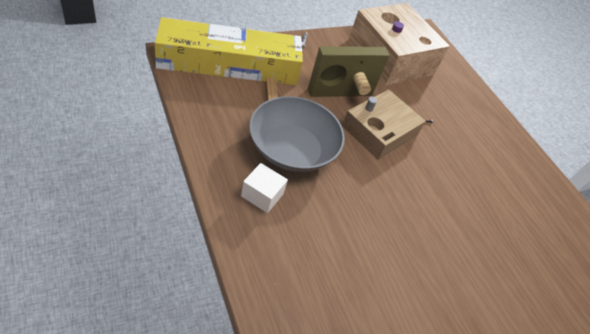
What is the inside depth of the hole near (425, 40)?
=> 0.01m
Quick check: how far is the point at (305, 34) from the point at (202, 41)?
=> 0.25m
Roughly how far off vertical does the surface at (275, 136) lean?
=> 90°
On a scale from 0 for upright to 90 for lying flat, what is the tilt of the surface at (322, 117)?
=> 29°
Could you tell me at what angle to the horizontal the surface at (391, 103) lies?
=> 0°
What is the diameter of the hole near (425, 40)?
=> 0.03m
